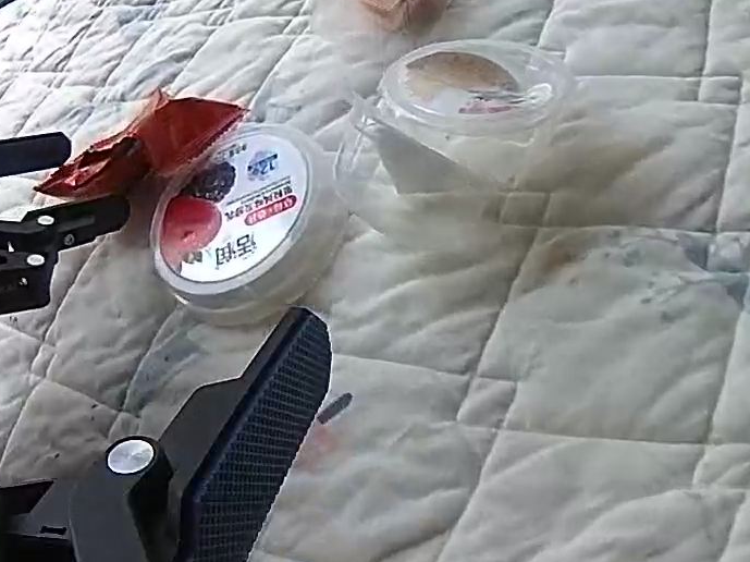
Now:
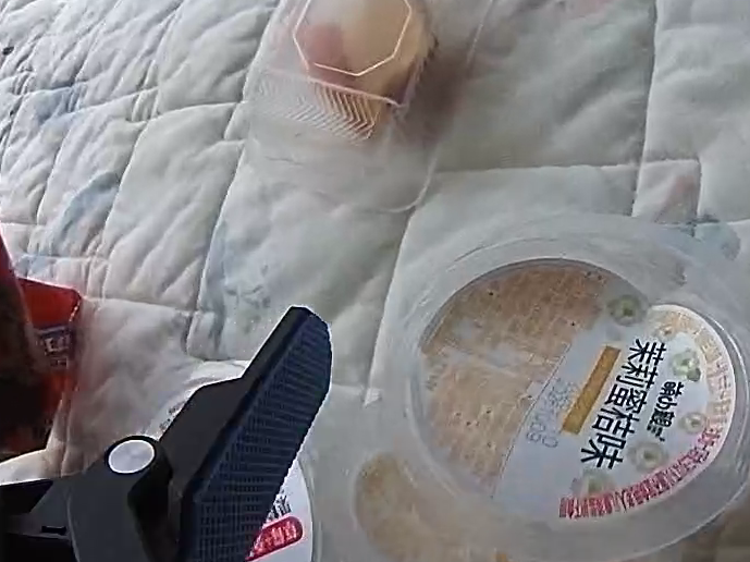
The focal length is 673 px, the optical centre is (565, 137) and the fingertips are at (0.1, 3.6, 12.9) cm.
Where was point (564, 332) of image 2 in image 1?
[474, 85]
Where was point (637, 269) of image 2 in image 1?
[517, 71]
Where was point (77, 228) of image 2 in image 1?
[147, 83]
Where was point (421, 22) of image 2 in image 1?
out of view
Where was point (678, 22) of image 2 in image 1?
out of view
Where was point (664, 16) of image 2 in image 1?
out of view
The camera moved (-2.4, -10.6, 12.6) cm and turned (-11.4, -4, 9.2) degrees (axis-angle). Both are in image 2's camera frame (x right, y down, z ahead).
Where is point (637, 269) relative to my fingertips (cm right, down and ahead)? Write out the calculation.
Match in image 1: (517, 71)
Lens distortion: small
Without the rotation = (517, 71) rotated by (11.4, 4, -9.2) degrees = (542, -63)
Parallax in y = -63 - 269 = -332 px
Pixels from centre = -63 - 137 = -200 px
Depth = (focal length * move down - pixels from centre * move ahead) / parallax = (673 * (-10.6) - (-200) * 12.6) / (-332) = (-7133.8 - (-2520)) / (-332) = -4613.8 / (-332) = 13.9 cm
Right of the camera = (x - centre x) * depth / focal length = (637 - 565) * 13.9 / 673 = 1.5 cm
Down from the camera = (y - centre y) * depth / focal length = (269 - 137) * 13.9 / 673 = 2.7 cm
From the fingertips = (right, down, depth) - fingertips = (1.5, 2.7, 13.9) - (0.1, 3.6, 12.9) = (1.4, -0.9, 1.0) cm
Between the fingers? maybe
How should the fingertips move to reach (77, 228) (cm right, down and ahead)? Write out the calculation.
Match in image 1: (147, 83)
Lens distortion: too large to triangulate
Depth by eye ~ 23.6 cm
Right of the camera ~ -21.4 cm
Down from the camera ~ 4.0 cm
From the fingertips = (right, down, depth) - fingertips = (-21.4, 4.0, 23.6) - (0.1, 3.6, 12.9) = (-21.5, 0.4, 10.7) cm
Between the fingers? no
